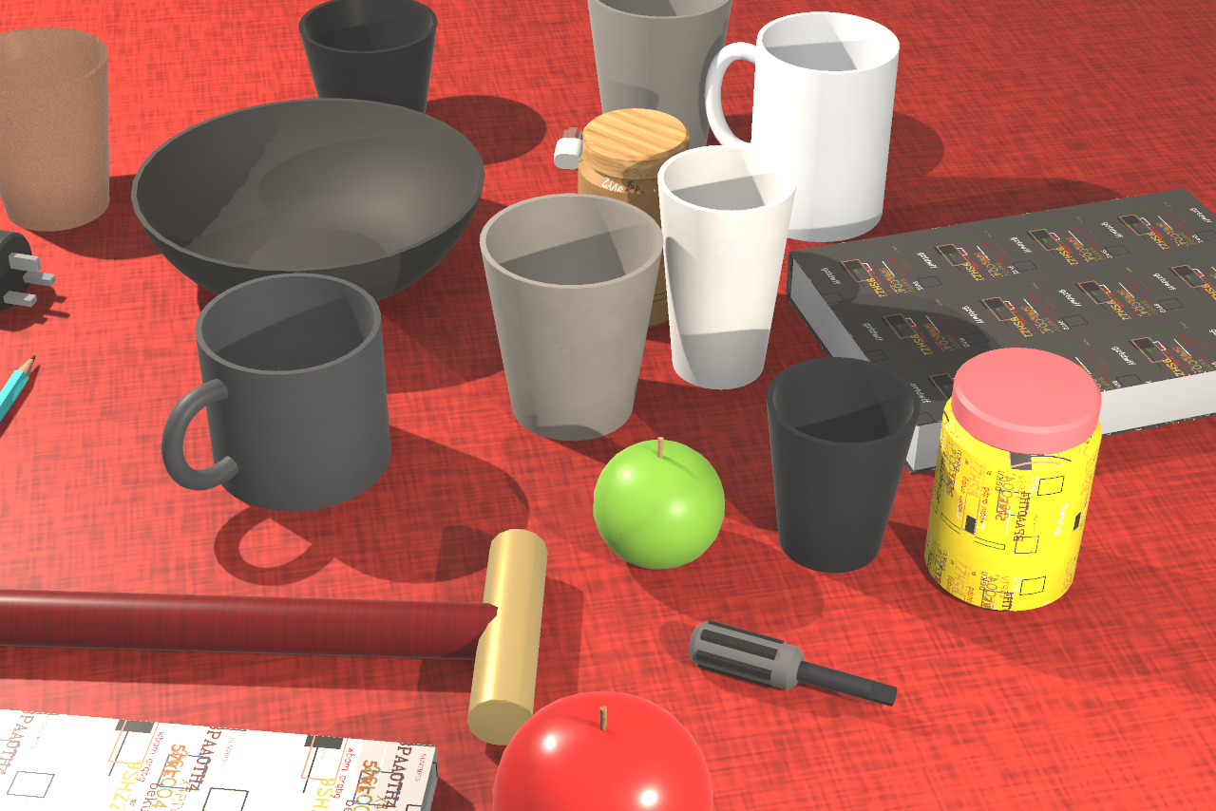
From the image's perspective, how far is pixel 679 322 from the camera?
100.3 centimetres

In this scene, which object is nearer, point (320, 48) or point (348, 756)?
point (348, 756)

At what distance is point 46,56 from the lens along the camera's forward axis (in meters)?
1.154

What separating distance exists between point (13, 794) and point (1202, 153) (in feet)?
2.745

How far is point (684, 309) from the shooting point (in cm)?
99.4

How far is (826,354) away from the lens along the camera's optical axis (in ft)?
3.433

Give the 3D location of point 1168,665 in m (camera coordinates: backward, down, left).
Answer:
(-0.852, 0.115, -0.248)

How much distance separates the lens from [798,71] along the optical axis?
1082 millimetres

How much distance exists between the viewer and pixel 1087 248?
3.539ft

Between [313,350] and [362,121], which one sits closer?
[313,350]

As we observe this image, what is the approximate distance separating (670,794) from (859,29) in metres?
0.583

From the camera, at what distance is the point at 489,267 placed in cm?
93.3

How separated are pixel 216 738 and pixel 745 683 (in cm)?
22.7

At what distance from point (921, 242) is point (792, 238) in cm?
9.1

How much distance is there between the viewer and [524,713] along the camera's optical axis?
0.799m

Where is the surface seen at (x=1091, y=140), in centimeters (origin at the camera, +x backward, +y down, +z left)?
(-124.7, -17.2, -31.2)

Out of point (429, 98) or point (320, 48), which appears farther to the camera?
point (429, 98)
